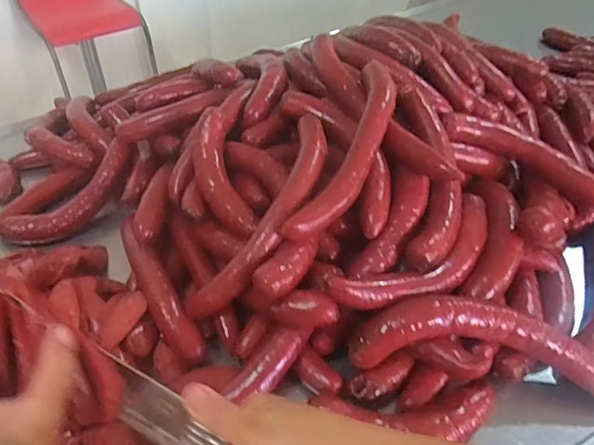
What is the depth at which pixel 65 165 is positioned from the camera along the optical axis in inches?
28.68

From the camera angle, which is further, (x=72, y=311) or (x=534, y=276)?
(x=534, y=276)

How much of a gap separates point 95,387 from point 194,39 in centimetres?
220.7

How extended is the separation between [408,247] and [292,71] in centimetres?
35.0

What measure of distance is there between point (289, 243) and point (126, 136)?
0.358 meters

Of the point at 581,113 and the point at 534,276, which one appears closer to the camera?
the point at 534,276

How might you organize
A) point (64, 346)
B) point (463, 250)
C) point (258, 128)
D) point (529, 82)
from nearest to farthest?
point (64, 346) → point (463, 250) → point (258, 128) → point (529, 82)

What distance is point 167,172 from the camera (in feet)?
2.047

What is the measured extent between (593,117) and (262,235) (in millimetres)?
634

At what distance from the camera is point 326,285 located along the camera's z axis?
50.0 cm

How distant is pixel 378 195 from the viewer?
56.6 centimetres

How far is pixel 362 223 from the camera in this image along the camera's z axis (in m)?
0.558

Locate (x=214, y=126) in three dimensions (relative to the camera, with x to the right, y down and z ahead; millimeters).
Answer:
(-109, -127, 603)

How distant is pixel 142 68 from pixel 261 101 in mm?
1554

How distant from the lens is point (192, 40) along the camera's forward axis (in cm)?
222.4

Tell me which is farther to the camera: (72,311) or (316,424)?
(72,311)

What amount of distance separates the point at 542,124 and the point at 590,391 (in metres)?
0.457

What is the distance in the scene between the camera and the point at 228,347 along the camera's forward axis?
0.532m

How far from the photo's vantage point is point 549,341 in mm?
519

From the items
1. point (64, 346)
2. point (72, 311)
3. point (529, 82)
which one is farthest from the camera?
point (529, 82)

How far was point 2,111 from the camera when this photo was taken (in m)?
1.833

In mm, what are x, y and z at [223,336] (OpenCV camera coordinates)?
(-86, 134, 535)

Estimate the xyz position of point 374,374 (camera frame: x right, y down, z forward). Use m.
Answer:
(0.082, 0.164, 0.506)
